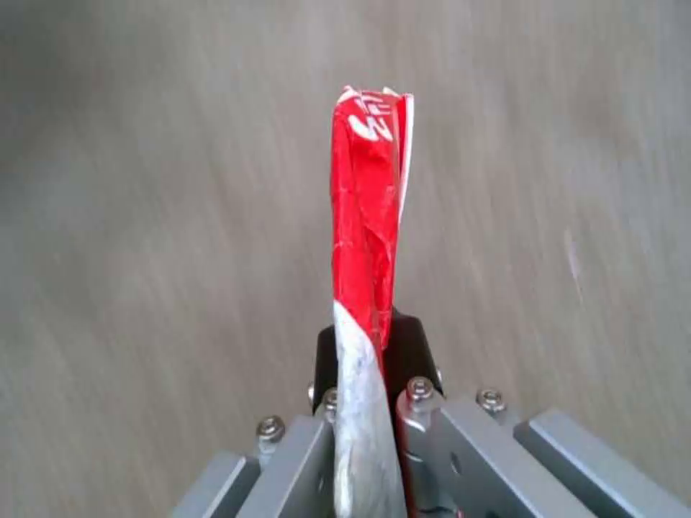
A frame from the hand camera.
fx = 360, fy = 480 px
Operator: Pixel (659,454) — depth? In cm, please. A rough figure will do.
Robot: 24 cm
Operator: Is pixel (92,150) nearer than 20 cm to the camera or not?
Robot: No
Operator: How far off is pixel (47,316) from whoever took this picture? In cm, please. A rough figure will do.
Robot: 25 cm
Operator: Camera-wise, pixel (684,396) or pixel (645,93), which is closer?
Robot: Pixel (684,396)
